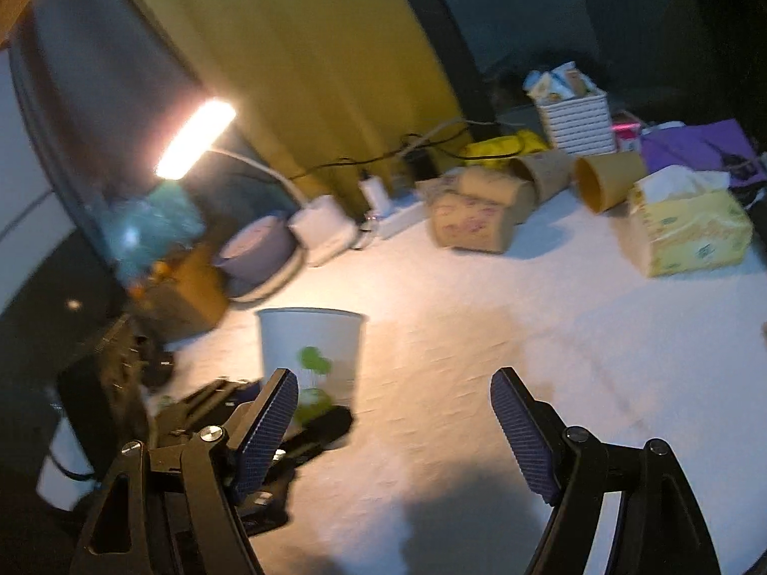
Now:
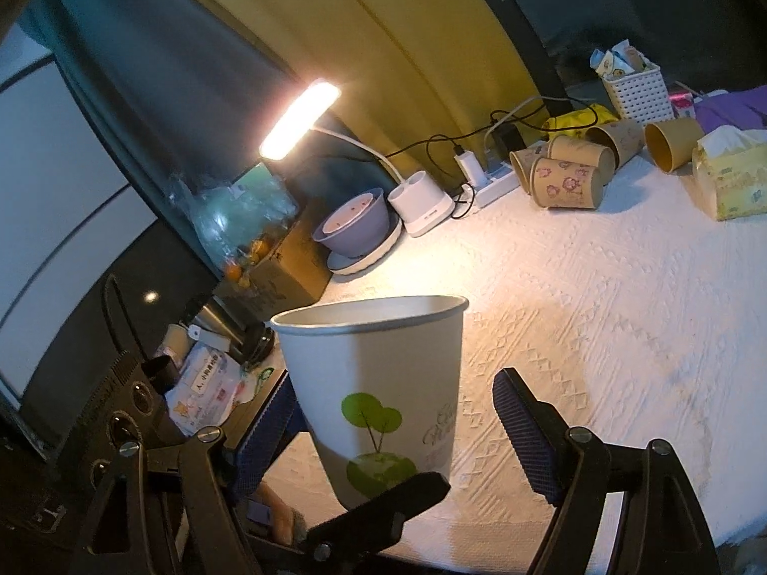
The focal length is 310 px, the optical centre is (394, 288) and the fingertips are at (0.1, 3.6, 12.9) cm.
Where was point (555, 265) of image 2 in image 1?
[442, 320]
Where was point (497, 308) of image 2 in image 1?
[374, 364]
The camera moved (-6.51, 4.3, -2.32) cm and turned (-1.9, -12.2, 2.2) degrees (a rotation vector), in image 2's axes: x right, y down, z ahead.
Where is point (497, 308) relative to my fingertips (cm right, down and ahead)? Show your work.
In image 1: (374, 364)
Lens distortion: too large to triangulate
Estimated depth ≈ 32.3 cm
Right of the camera ≈ 11.2 cm
Down from the camera ≈ 2.2 cm
From the fingertips = (right, down, depth) - fingertips = (11.2, 2.2, 32.3) - (0.1, 3.6, 12.9) = (11.1, -1.4, 19.4) cm
Would closing now pinch that exact spot? no
